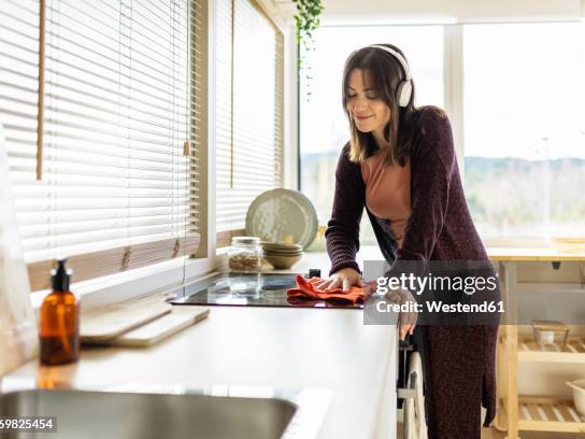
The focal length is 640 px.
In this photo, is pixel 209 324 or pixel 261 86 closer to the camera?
pixel 209 324

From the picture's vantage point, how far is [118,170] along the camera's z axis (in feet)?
5.27

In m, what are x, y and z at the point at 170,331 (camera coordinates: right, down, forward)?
(-0.23, 0.21, 1.22)

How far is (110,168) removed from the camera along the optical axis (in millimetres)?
1573

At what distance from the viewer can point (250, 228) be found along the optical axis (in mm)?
2633

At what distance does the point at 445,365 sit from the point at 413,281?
0.89ft

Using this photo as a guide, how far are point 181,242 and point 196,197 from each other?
218 mm

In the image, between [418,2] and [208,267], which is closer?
[208,267]

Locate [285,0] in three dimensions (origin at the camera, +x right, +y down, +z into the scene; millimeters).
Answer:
(-33, -1033, 3021)

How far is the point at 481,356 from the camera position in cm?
187

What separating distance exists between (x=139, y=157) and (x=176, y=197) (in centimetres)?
30

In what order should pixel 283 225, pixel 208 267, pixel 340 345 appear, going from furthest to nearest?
pixel 283 225 → pixel 208 267 → pixel 340 345

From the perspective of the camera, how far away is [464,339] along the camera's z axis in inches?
73.5

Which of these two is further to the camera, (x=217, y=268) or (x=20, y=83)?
(x=217, y=268)

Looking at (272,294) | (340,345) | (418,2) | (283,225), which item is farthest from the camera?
(418,2)

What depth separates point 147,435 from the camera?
88cm

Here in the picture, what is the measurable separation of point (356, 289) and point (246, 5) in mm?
1587

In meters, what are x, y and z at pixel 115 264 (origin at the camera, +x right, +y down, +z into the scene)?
(-0.43, 0.11, 1.58)

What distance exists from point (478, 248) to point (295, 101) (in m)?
1.85

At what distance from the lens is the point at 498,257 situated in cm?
293

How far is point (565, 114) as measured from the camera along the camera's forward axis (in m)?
3.34

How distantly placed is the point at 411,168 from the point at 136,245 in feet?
2.66

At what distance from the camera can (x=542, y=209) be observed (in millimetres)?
3336
